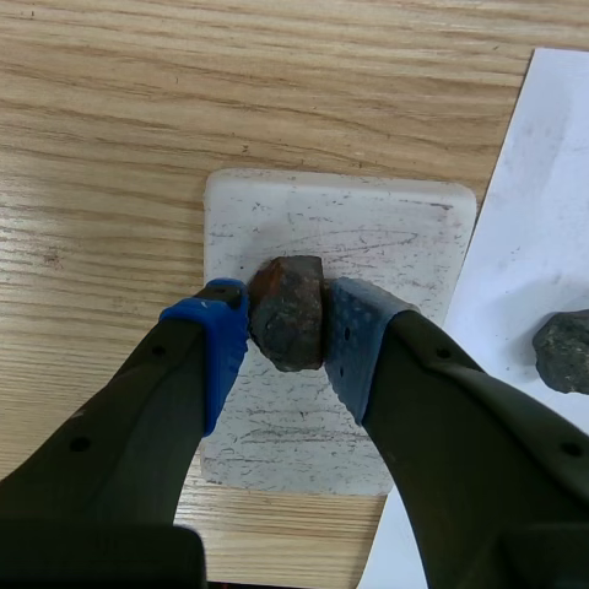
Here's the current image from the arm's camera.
What's the distance between the reddish-brown mineral at column 288, row 313 and the white streak plate at column 292, row 427?

About 3 centimetres.

How wide is the reddish-brown mineral from the gripper's point of view?

About 2 centimetres.

Estimate depth: the white streak plate.

About 14 centimetres.

